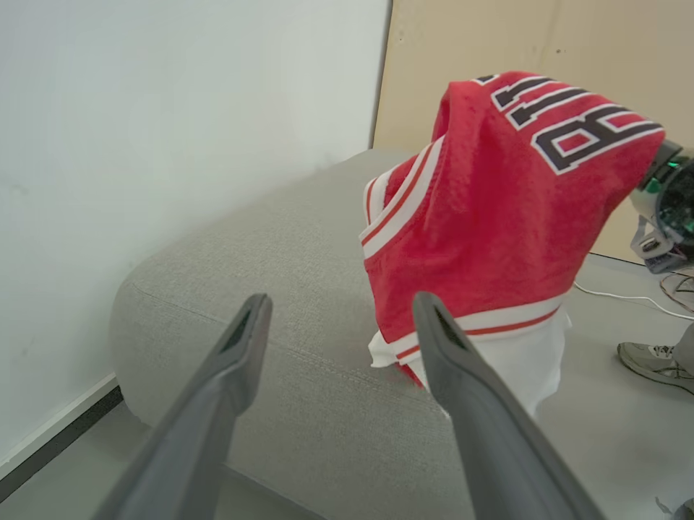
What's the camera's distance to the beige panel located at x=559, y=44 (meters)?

roughly 1.203 meters

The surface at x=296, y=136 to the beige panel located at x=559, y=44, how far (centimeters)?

roughly 95.1 centimeters

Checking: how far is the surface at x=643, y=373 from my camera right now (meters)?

roughly 0.868 meters

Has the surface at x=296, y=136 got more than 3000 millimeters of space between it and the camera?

no

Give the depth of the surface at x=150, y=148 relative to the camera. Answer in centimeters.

roughly 58.8 centimeters

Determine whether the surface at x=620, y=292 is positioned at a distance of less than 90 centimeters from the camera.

no

